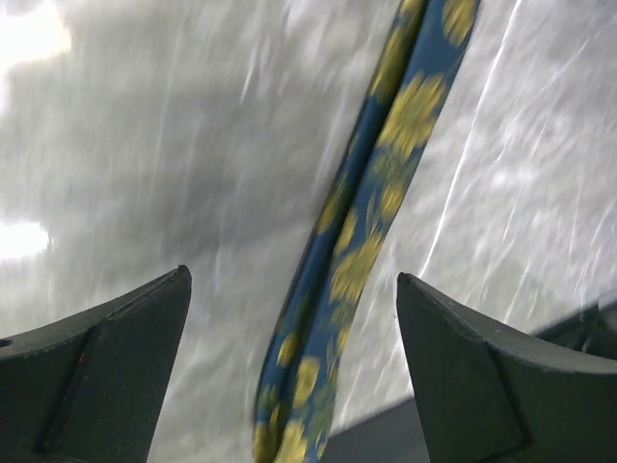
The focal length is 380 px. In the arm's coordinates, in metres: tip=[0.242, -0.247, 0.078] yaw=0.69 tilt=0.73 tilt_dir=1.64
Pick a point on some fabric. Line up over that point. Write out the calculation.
Fabric: at (427, 40)
Going straight down, the gripper lands at: (240, 232)
Gap right in the image ≈ 0.100 m
Gap up in the image ≈ 0.100 m
Image right, in the arm's axes = (cos(yaw), sin(yaw)) = (cos(0.69), sin(0.69)) = (0.771, 0.637)
Image up, in the arm's axes = (-sin(yaw), cos(yaw)) = (-0.637, 0.771)
Move = gap right × image right + gap up × image up = 0.100 × (0.771, 0.637) + 0.100 × (-0.637, 0.771) = (0.013, 0.141) m
Goal = tip + move = (0.242, -0.247) + (0.013, 0.141) = (0.255, -0.106) m
Distance to move = √(0.013² + 0.141²) = 0.142 m
Lined up already (within 0.02 m)? 0.142 ≥ 0.02, so no
